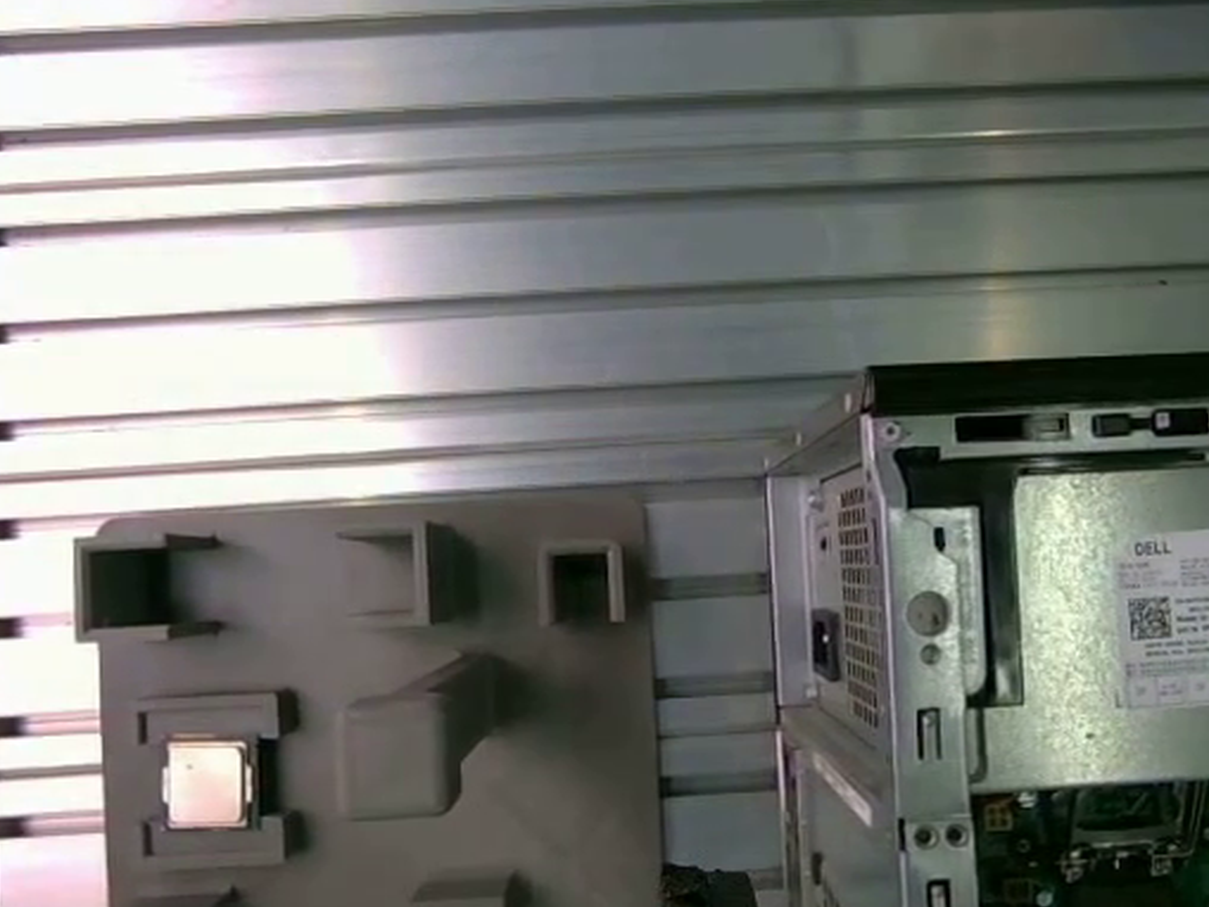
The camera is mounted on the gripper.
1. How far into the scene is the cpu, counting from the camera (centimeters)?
Approximately 36 cm
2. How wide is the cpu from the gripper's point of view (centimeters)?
Approximately 3 cm
